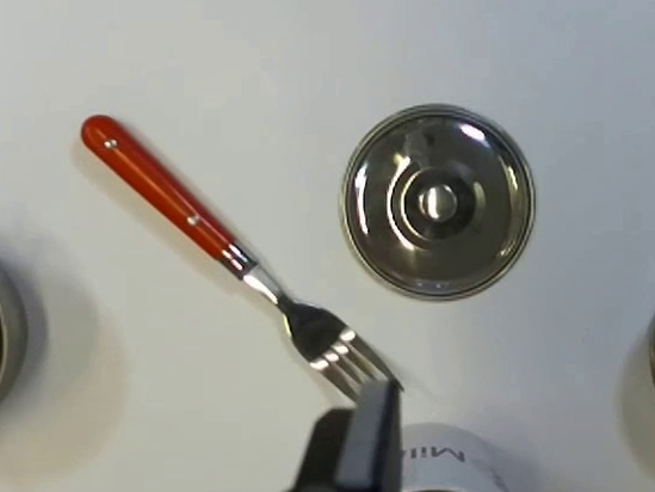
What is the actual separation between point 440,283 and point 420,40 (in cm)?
11.5

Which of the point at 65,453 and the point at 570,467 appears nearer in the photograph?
the point at 570,467

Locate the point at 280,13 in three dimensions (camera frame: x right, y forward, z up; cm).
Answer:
(-2.0, 42.7, 10.7)

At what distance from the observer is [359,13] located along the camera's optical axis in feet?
1.386

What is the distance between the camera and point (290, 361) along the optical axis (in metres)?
0.432

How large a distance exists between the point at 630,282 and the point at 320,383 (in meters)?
0.160

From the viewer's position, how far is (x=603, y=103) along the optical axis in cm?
40.9

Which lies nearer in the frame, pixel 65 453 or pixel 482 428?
pixel 482 428

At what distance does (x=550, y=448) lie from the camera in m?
0.418

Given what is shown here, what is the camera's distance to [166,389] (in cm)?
44.1

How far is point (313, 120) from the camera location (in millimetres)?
427

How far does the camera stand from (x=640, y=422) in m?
0.412

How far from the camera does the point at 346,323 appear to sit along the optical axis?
428 mm

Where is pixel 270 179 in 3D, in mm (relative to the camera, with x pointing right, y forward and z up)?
(-26, 430, 31)

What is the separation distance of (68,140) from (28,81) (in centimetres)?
3.2

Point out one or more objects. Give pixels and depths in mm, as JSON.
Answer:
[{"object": "red-handled fork", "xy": [154, 186], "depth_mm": 429}, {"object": "steel lid", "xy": [437, 202], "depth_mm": 417}, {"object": "mug", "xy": [449, 463], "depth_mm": 361}]

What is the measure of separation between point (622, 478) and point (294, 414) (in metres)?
0.167
